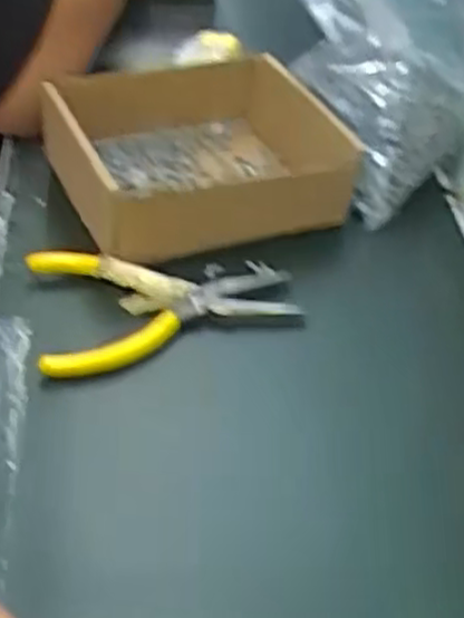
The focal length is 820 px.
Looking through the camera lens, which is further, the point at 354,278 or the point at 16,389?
the point at 354,278

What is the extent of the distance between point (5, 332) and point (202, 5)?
0.438 metres

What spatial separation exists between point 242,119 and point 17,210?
175 mm

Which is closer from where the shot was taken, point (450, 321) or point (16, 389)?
point (16, 389)

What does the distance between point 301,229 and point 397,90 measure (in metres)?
0.106

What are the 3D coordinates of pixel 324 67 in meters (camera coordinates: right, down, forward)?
(0.059, -0.155, 0.560)

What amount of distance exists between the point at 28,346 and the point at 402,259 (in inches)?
8.71

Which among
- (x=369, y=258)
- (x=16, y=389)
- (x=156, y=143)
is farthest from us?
(x=156, y=143)

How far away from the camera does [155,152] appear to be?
55.7cm

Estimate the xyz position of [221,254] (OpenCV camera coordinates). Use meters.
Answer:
(-0.007, -0.031, 0.493)

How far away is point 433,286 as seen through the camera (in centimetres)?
47.9

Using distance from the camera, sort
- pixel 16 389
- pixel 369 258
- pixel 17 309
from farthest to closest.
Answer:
pixel 369 258 → pixel 17 309 → pixel 16 389

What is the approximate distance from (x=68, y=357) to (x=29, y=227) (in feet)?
0.416

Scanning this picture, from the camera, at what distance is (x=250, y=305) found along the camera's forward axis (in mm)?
463

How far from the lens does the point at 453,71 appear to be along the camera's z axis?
22.17 inches

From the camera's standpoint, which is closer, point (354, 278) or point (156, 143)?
point (354, 278)

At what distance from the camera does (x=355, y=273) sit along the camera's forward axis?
1.609ft

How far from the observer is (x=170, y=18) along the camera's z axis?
2.497ft

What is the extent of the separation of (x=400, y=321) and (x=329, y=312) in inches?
1.60

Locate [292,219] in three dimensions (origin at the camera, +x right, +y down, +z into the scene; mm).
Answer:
(37, -54, 514)

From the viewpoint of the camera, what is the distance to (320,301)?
1.566ft

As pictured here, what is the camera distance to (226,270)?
489mm

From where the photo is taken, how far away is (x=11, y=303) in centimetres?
45.5
